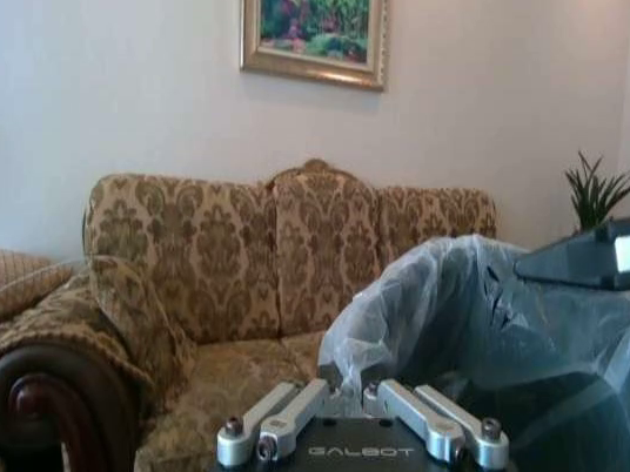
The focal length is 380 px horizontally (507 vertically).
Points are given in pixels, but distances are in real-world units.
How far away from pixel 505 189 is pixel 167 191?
2145 mm

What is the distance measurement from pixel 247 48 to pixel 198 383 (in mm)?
1241

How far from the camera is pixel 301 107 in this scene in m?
2.03

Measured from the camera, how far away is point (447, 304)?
24.4cm

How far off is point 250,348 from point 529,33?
2416 mm

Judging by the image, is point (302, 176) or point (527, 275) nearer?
point (527, 275)

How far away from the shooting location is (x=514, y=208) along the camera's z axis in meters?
2.59

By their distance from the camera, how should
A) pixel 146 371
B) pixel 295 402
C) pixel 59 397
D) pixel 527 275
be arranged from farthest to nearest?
1. pixel 146 371
2. pixel 59 397
3. pixel 527 275
4. pixel 295 402

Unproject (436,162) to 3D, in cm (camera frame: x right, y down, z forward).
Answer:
(75.0, -34.3, 234.5)

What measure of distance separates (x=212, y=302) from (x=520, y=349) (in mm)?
1456

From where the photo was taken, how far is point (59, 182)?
5.519 ft

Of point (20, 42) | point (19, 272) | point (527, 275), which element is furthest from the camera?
point (20, 42)

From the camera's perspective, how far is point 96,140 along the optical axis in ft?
5.65

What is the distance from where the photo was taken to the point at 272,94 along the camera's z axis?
1.97 metres

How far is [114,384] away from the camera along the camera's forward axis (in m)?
0.98

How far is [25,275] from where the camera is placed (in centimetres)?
131.5

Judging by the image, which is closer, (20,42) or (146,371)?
(146,371)

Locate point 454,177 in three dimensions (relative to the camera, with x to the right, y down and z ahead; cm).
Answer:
(88.1, -27.9, 239.7)

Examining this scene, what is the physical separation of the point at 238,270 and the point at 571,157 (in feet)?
8.44

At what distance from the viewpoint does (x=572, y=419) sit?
225mm

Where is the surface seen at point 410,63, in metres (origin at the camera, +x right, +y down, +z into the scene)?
(0.561, -0.761, 2.239)

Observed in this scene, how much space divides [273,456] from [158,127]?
1.86 meters

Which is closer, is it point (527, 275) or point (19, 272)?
point (527, 275)
